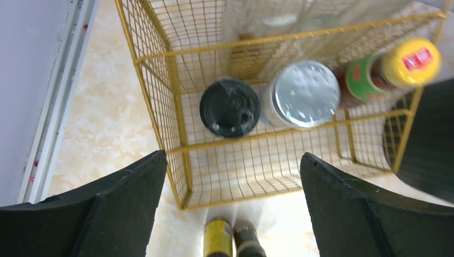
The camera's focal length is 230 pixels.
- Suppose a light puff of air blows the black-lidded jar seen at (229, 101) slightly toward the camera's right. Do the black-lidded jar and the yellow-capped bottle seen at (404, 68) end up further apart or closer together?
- Closer together.
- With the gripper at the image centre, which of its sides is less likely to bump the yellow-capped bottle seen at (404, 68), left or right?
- Left.
